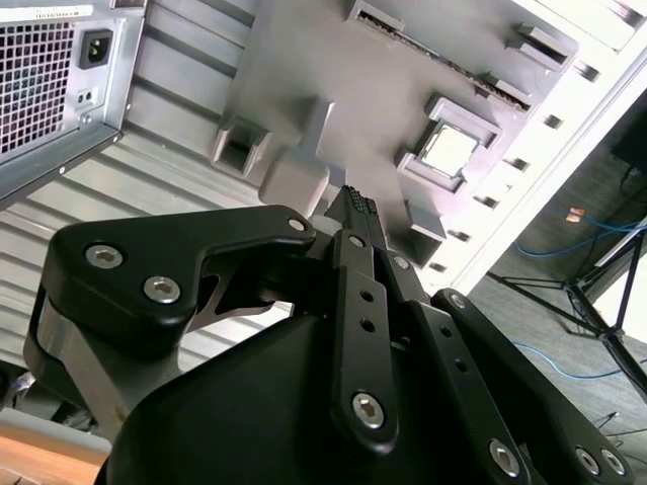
Q1. What's the z-distance of the grey holder tray seen at 334,59 from the camera?
A1. 29.4cm

Q2. Point 472,438 further away than the cpu seen at 449,150? Yes or no?
A2. no

Q3. What distance is point 209,134 from the camera at?
A3. 33.6cm

Q4. Depth estimate for point 22,454, please.
A4. 84.7cm

